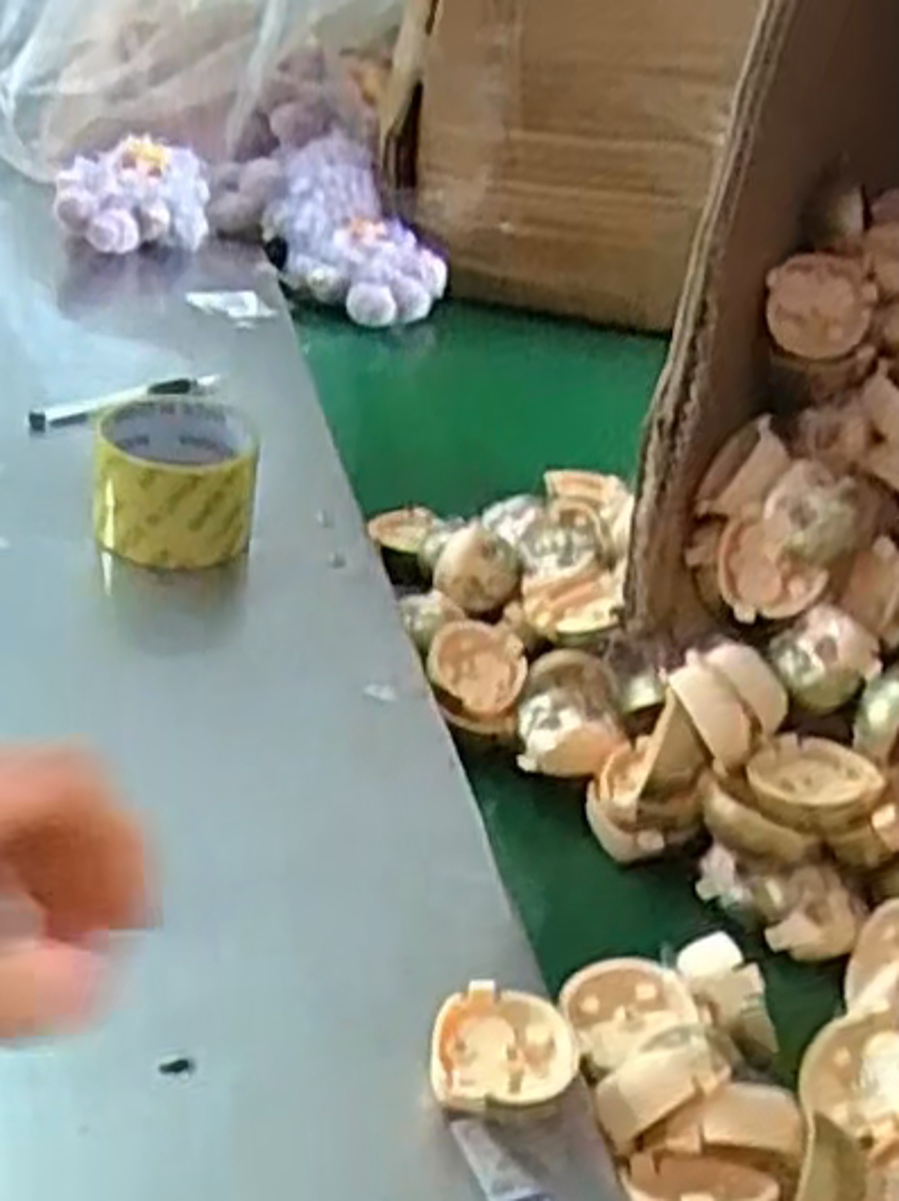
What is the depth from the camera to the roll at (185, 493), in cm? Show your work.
Edge pixels: (174, 396), (174, 571)
Real span across the view ≈ 9.4 cm
Span in pixels = 571 - 396 = 175 px
Focal length ≈ 1430 px
Depth = focal length × real span / span in pixels = 1430 × 9.4 / 175 = 76.8 cm
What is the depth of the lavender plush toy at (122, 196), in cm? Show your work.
Edge pixels: (54, 196), (210, 196)
Real span across the view ≈ 12.3 cm
Span in pixels = 210 - 54 = 156 px
Depth = focal length × real span / span in pixels = 1430 × 12.3 / 156 = 112.8 cm
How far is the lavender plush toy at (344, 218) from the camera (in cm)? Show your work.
Edge pixels: (289, 151), (409, 324)
Real span across the view ≈ 17.0 cm
Span in pixels = √((409 - 289)² + (324 - 151)²) = 211 px
Depth = focal length × real span / span in pixels = 1430 × 17.0 / 211 = 115.2 cm
